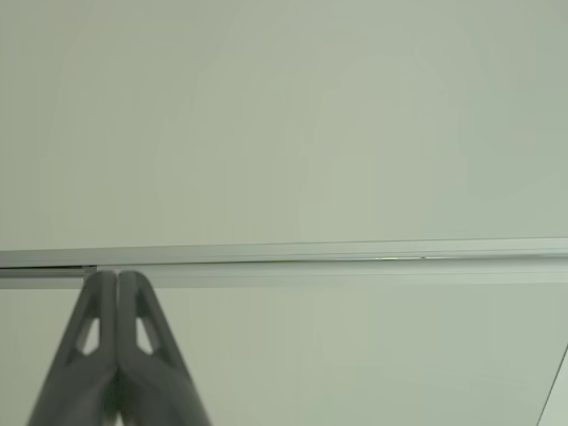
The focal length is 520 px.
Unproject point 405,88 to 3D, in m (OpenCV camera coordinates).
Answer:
(0.144, -0.155, 0.728)

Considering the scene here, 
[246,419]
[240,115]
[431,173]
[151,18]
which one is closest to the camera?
[151,18]

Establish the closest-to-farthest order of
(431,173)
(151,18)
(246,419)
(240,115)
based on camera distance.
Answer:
(151,18) < (240,115) < (431,173) < (246,419)

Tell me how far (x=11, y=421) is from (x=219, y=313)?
0.40 metres

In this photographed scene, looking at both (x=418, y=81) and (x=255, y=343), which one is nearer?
(x=418, y=81)

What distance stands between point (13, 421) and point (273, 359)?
0.45 meters

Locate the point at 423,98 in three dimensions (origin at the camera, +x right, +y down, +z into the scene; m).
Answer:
(0.167, -0.143, 0.740)

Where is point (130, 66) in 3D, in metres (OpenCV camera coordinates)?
(-0.182, -0.180, 0.621)

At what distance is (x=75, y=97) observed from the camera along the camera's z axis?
614mm

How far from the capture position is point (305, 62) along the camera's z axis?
680 mm

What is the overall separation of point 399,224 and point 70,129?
473 millimetres

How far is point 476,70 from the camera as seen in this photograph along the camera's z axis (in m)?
0.74

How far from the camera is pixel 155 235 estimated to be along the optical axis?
2.338 feet

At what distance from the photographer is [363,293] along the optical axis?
0.83 m

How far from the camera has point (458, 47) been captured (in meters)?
0.73

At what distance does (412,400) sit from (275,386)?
0.769ft

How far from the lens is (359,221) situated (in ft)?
2.58

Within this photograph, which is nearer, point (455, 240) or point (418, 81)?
point (418, 81)

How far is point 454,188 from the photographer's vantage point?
2.633 ft

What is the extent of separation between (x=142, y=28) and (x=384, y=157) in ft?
1.17

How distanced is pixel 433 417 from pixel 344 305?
295mm

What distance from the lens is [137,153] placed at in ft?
2.17
